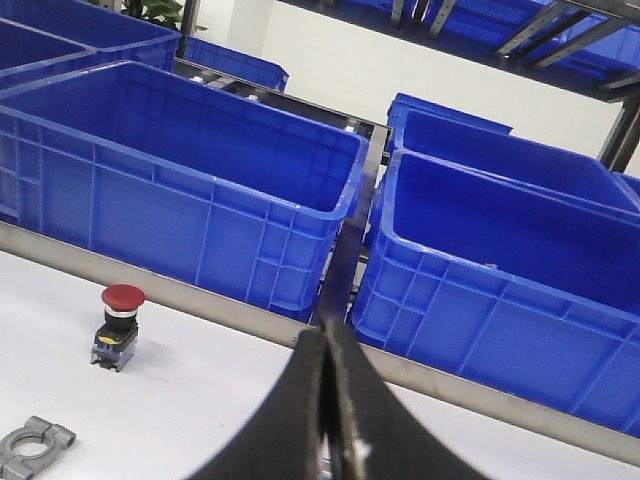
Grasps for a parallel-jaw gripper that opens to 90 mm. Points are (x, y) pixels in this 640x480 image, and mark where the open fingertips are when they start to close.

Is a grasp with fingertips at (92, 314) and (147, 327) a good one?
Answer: Yes

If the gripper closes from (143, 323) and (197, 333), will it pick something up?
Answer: No

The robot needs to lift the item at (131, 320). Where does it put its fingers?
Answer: [[85, 319], [152, 325]]

